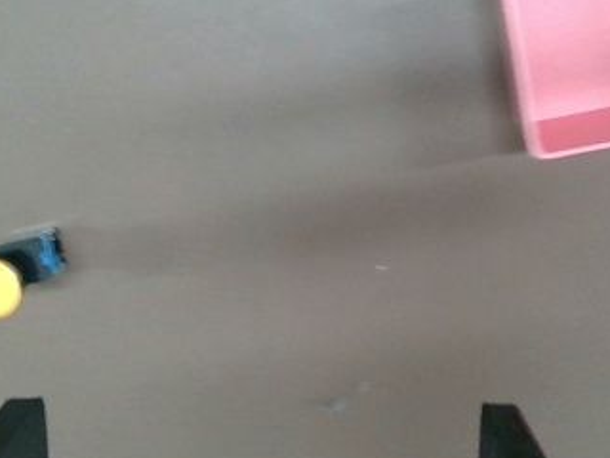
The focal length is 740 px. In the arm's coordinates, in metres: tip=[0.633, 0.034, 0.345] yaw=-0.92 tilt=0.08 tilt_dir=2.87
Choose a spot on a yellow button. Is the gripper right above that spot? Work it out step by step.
Yellow button: at (0, 283)
Going straight down, the gripper lands at: (331, 157)
Error right in the image ≈ -0.200 m
Error up in the image ≈ -0.064 m
Image right, in the arm's axes = (cos(yaw), sin(yaw)) = (cos(-0.92), sin(-0.92)) = (0.606, -0.796)
Image up, in the arm's axes = (-sin(yaw), cos(yaw)) = (0.796, 0.606)
Move = error right · image right + error up · image up = -0.200 · (0.606, -0.796) + (-0.064) · (0.796, 0.606) = (-0.172, 0.120) m
New position = tip + move = (0.633, 0.034) + (-0.172, 0.120) = (0.461, 0.154) m
Distance to move = √((-0.172)² + 0.120²) = 0.210 m
Lined up (within 0.02 m)? 0.210 ≥ 0.02, so no
